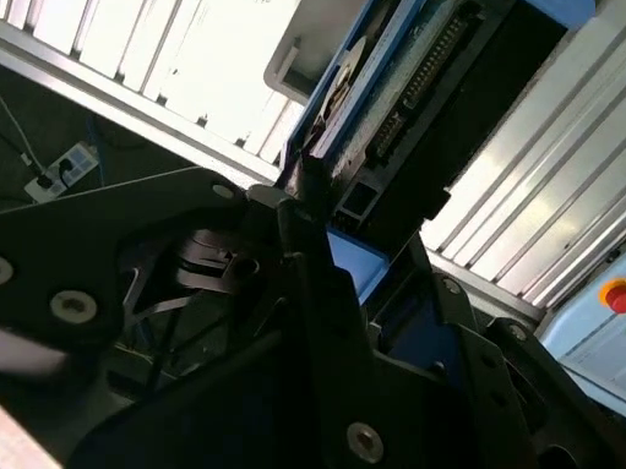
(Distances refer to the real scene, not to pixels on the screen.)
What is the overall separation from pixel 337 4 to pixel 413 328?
0.347m

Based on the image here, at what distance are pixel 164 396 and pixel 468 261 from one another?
50.8cm

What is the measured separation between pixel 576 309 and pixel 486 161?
195mm

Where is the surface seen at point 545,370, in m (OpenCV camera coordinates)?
(0.052, 0.031, 0.108)

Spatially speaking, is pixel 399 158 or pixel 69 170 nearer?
pixel 399 158

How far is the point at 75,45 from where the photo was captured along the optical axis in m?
0.421

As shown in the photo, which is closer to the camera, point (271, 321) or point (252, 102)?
point (271, 321)

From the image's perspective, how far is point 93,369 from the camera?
0.066 m

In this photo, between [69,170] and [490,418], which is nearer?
[490,418]

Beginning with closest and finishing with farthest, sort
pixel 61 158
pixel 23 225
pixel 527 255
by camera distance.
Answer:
pixel 23 225 → pixel 527 255 → pixel 61 158

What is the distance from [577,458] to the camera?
0.093 meters

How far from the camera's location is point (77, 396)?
0.066 meters

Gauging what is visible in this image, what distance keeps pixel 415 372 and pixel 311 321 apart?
0.080 ft

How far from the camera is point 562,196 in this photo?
49.3 centimetres

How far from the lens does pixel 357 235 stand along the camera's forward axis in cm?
12.5

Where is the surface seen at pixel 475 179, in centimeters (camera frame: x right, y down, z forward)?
(16.3, -5.5, 48.4)

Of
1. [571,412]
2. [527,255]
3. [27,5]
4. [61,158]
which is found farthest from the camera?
[61,158]

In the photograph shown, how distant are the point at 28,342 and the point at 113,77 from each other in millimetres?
426

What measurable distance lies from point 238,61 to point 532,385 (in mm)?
387

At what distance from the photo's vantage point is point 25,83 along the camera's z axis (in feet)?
4.080

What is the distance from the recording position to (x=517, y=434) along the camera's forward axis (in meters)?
0.079

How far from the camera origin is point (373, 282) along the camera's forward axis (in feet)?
0.411

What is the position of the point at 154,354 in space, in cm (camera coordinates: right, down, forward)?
(-42.5, 32.3, 130.8)
